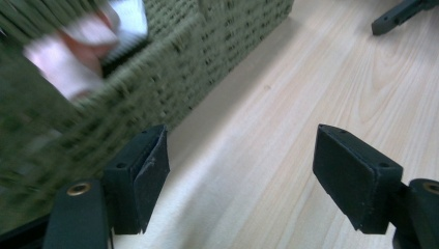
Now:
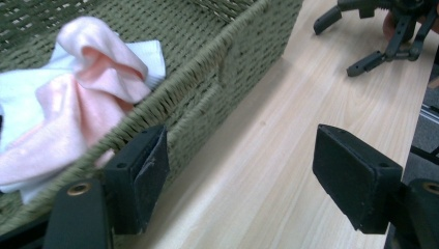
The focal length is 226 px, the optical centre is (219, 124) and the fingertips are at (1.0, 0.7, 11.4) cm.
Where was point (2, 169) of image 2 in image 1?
out of view
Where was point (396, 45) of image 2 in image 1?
out of view
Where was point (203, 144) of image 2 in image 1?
[191, 110]
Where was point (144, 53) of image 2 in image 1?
[124, 12]
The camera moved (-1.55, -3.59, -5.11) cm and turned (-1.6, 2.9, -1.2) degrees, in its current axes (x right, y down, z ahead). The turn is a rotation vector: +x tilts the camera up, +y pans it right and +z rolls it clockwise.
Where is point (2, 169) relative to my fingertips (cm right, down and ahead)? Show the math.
In image 1: out of view, so can't triangulate
Depth ≈ 12.1 cm
Right of the camera ≈ -11.8 cm
Down from the camera ≈ 2.4 cm
Offset = (right, down, depth) - fingertips = (-11.8, 2.4, 12.1) - (1.0, 0.7, 11.4) = (-12.8, 1.7, 0.7) cm
Between the fingers? no
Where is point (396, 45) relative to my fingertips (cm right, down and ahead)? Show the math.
In image 1: out of view, so can't triangulate
Depth ≈ 25.9 cm
Right of the camera ≈ 20.5 cm
Down from the camera ≈ -9.2 cm
Offset = (right, down, depth) - fingertips = (20.5, -9.2, 25.9) - (1.0, 0.7, 11.4) = (19.5, -9.9, 14.5) cm
Between the fingers? no
